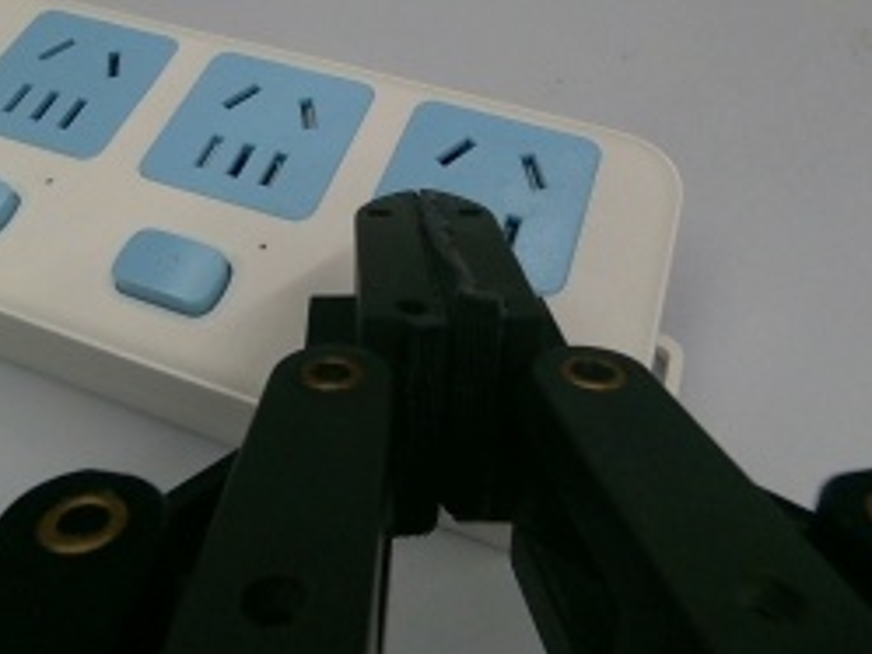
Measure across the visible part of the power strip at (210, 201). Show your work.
True size ~ 7.2 cm
Endpoints: (160, 416), (247, 48)
Size in the image = sqrt((247 - 160)**2 + (416 - 48)**2) = 378 px
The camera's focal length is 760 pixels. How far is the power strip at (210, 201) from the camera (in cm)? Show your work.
Depth = focal length * true size / size in the image = 760 * 7.2 / 378 = 14.5 cm
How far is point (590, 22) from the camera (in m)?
0.19
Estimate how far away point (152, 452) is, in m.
0.14
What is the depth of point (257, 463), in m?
0.06
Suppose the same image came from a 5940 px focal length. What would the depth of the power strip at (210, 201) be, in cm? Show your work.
Depth = focal length * true size / size in the image = 5940 * 7.2 / 378 = 113.1 cm
